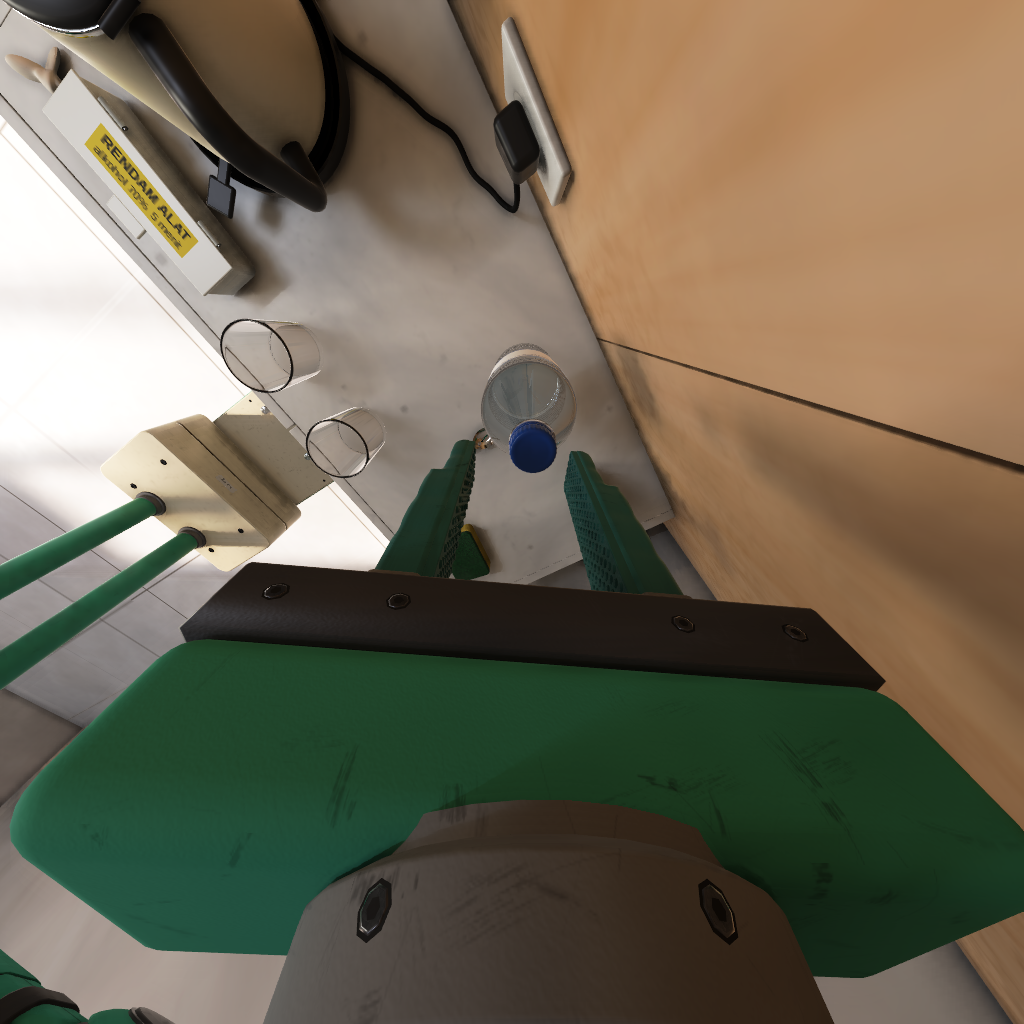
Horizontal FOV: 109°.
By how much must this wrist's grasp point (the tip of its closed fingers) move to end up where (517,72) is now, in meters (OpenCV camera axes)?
(-0.002, -0.258, 0.026)

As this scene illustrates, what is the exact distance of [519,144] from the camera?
261 millimetres

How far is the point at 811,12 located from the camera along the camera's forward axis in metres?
0.07

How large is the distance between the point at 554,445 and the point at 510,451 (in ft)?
0.09

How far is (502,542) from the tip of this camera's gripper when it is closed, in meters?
0.45

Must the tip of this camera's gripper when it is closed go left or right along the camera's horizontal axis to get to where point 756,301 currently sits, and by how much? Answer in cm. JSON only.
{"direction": "right", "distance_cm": 8.7}

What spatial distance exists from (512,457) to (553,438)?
0.03 m

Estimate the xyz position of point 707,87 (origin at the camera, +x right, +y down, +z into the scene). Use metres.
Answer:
(0.058, -0.127, 0.107)

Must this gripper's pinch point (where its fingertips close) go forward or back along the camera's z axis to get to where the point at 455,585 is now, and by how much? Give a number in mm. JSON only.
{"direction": "back", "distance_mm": 129}

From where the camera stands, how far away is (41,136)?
0.39m

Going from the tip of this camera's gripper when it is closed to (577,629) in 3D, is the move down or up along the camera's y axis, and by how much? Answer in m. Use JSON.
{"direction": "down", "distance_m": 0.050}

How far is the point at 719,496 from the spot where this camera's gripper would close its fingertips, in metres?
0.20

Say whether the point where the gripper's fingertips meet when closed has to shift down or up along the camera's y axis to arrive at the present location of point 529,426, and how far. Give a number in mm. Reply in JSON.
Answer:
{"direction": "up", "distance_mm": 28}

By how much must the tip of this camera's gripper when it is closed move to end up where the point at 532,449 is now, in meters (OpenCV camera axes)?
(0.008, -0.013, 0.025)

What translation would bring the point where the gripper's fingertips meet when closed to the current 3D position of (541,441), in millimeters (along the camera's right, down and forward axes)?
(14, -18, 22)

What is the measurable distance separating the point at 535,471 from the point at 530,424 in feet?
0.10

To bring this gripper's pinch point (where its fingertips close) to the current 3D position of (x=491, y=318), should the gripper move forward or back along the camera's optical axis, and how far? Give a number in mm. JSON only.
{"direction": "forward", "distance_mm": 268}

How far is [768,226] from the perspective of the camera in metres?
0.11

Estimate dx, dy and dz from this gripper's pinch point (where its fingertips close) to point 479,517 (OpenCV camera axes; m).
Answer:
(-0.061, 0.036, 0.414)

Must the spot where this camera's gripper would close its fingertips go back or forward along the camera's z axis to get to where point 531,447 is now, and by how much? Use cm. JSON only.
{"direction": "forward", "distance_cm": 2.4}
